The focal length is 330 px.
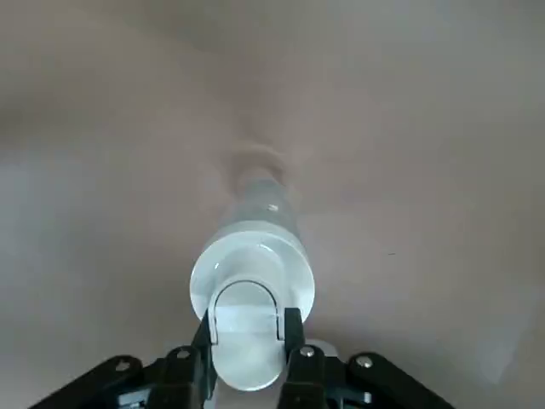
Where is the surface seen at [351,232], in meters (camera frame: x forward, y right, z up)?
(0.405, 0.095, -0.032)

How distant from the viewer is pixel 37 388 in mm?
433

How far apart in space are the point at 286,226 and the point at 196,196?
217 millimetres

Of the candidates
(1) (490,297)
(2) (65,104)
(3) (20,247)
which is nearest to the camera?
(2) (65,104)

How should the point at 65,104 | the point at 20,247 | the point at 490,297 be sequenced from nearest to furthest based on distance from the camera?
1. the point at 65,104
2. the point at 20,247
3. the point at 490,297

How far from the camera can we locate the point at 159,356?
0.431 m

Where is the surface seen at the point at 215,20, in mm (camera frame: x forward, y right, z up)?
(347, -62, 196)

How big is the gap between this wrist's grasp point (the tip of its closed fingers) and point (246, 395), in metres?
0.359

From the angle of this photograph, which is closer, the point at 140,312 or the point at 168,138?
the point at 168,138

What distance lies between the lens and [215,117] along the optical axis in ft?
1.209

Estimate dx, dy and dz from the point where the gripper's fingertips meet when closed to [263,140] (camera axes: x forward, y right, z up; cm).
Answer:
(22.1, -0.3, 13.0)

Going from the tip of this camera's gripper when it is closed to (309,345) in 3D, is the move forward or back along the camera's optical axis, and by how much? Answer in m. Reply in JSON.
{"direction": "back", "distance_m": 0.043}

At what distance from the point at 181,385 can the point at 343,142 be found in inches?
13.15

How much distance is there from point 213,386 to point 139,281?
0.315 meters

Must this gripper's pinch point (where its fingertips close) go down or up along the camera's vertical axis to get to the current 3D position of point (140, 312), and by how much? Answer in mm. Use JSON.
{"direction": "down", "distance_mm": 80}

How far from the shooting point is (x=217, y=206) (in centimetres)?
39.1

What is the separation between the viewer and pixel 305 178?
0.388 meters

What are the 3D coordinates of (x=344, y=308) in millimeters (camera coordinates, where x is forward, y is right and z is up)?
(427, 92, -134)

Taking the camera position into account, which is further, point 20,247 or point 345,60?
point 20,247

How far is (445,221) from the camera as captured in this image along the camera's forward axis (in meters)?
0.408

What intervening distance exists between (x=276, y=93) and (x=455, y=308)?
36.1 cm

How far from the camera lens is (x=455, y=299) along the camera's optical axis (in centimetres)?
43.2

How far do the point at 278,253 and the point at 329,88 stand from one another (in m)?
0.263

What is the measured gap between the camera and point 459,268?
1.387ft

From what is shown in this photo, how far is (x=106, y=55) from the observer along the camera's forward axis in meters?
0.349

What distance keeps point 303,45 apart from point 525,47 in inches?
9.84
